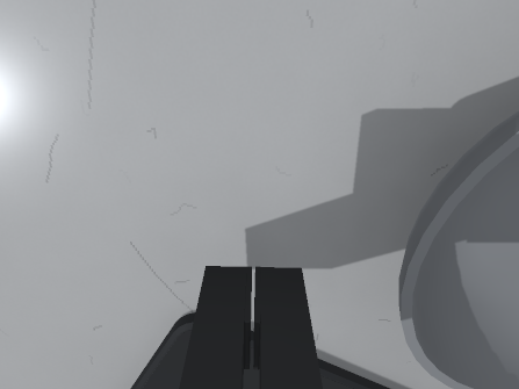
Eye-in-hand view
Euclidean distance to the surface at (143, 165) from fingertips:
5 centimeters
